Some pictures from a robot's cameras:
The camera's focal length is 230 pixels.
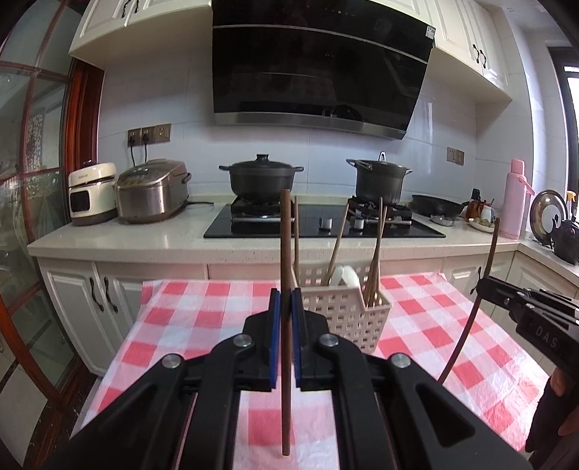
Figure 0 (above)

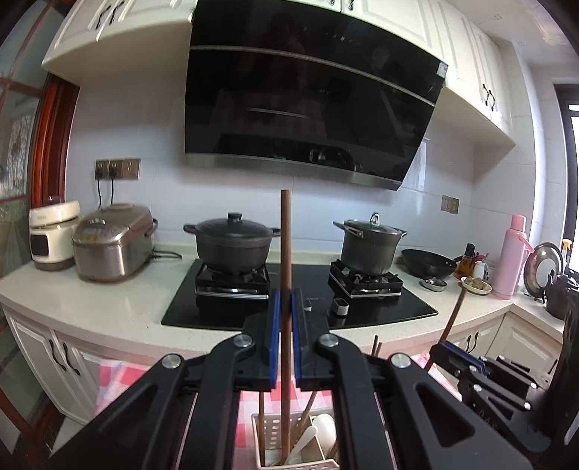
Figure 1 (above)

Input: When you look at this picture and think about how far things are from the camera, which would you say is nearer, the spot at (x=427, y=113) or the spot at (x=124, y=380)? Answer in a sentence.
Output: Between the spot at (x=427, y=113) and the spot at (x=124, y=380), the one that comes first in depth is the spot at (x=124, y=380).
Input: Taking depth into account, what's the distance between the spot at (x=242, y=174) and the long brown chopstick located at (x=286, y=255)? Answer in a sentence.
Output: The long brown chopstick located at (x=286, y=255) lies at a distance from the spot at (x=242, y=174) of about 837 millimetres.
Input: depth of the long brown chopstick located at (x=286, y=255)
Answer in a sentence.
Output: The depth of the long brown chopstick located at (x=286, y=255) is 146 millimetres.
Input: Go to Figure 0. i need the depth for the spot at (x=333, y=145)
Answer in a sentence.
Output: Seen from the camera, the spot at (x=333, y=145) lies at a depth of 1069 millimetres.
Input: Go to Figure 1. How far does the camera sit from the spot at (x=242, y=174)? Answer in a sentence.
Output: In camera coordinates, the spot at (x=242, y=174) has a depth of 917 millimetres.
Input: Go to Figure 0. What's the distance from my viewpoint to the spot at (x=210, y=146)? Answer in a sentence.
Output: Looking through the camera, the spot at (x=210, y=146) is about 998 millimetres away.
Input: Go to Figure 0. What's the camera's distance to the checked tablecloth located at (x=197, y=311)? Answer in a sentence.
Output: From the look of it, the checked tablecloth located at (x=197, y=311) is 443 millimetres from the camera.
